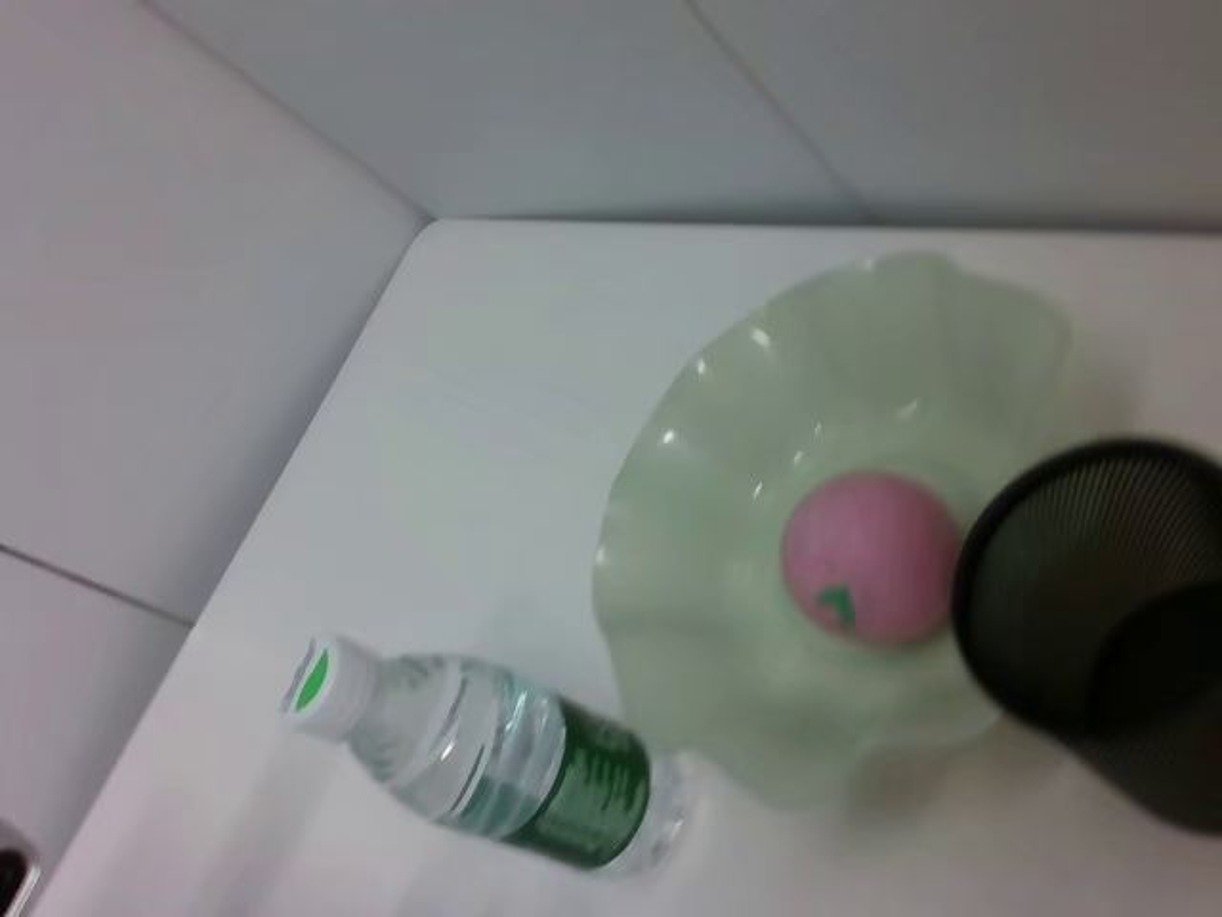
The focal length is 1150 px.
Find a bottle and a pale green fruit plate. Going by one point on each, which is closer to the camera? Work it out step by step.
Bottle: at (468, 744), depth ≈ 40.6 cm
Pale green fruit plate: at (909, 363), depth ≈ 48.1 cm
Comparison: 40.6 < 48.1
Answer: bottle
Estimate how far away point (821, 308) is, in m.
0.493
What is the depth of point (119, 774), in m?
0.796
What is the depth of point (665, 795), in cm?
47.0
